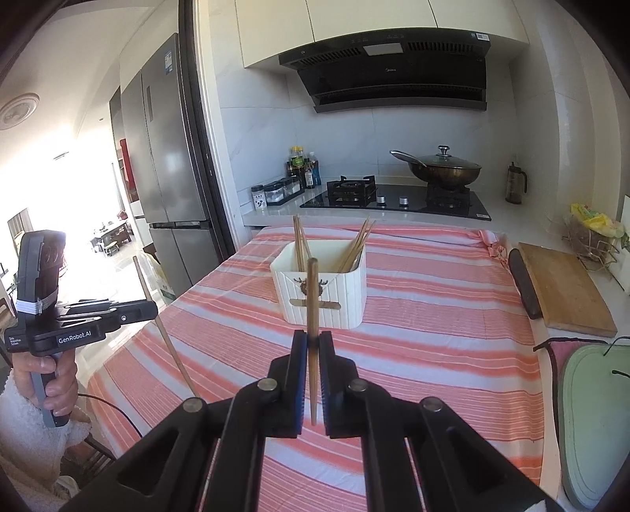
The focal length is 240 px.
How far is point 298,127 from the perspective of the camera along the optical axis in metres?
1.250

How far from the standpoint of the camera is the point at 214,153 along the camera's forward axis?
83.1 centimetres

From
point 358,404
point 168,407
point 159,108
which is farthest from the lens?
point 159,108

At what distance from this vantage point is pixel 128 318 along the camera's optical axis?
178mm

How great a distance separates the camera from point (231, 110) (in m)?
0.832

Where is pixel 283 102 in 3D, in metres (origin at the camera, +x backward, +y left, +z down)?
(-1.117, 0.157, -0.963)

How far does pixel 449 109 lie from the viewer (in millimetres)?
836

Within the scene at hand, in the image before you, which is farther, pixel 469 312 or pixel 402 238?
pixel 402 238

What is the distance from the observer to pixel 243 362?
39.8cm

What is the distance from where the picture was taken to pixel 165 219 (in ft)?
4.183

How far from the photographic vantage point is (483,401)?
0.247 meters

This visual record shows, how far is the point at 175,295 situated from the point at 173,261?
42.0 cm

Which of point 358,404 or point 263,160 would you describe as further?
point 263,160

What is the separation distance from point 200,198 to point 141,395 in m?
0.914

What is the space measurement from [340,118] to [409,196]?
2.007 feet

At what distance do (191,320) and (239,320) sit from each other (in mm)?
132

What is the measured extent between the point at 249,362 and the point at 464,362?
368mm

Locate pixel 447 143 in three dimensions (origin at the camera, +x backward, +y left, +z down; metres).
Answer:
(-0.936, -0.681, -0.643)

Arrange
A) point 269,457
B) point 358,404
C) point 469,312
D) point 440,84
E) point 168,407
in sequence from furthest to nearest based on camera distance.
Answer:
point 440,84
point 469,312
point 168,407
point 269,457
point 358,404

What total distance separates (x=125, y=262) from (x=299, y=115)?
14.514 feet

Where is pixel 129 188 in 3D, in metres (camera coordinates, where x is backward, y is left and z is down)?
(-1.356, 1.366, -0.634)

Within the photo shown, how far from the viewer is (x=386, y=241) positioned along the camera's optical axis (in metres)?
0.705

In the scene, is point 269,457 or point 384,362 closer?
point 269,457
